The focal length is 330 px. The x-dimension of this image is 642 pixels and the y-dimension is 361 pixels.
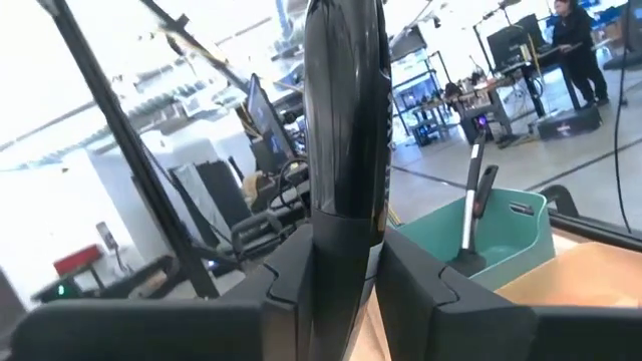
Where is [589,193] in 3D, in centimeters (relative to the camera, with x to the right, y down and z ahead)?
(192.4, 7.5, 228.3)

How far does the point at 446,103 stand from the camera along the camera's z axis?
195.67 inches

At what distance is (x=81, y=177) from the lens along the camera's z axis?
13.450 feet

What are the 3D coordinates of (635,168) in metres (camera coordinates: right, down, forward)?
(2.273, -0.097, 2.310)

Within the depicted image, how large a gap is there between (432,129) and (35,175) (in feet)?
17.672

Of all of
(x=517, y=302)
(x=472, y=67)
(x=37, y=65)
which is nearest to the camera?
(x=517, y=302)

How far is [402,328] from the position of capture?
0.254 feet

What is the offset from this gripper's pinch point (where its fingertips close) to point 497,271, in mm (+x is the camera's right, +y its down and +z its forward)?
(232, 102, 330)

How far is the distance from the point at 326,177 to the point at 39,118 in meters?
4.951

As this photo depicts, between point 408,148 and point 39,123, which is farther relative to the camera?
point 408,148

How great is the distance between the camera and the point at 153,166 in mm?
740

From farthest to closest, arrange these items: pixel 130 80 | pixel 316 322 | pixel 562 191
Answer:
pixel 130 80 > pixel 562 191 > pixel 316 322

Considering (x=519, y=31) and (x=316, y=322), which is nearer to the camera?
(x=316, y=322)

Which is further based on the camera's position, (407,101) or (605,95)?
(407,101)

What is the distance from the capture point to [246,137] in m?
4.788

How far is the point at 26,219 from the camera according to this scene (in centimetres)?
366.8

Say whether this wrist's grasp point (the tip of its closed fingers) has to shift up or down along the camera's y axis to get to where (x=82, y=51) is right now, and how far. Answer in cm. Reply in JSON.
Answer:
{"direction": "up", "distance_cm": 29.6}

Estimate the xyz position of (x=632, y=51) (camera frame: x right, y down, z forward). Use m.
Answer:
(3.405, -1.418, 3.502)

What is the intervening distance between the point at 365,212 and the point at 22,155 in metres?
5.173

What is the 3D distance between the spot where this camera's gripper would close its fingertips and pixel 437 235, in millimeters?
558

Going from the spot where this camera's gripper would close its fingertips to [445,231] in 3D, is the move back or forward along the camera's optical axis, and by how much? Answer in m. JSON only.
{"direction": "forward", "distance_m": 0.509}

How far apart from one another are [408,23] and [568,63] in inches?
85.96

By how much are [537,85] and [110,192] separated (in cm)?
544.7

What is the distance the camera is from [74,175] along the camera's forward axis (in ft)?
13.315

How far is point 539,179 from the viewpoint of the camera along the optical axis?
9.337ft

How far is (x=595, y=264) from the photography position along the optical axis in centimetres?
41.5

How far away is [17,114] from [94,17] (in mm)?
1502
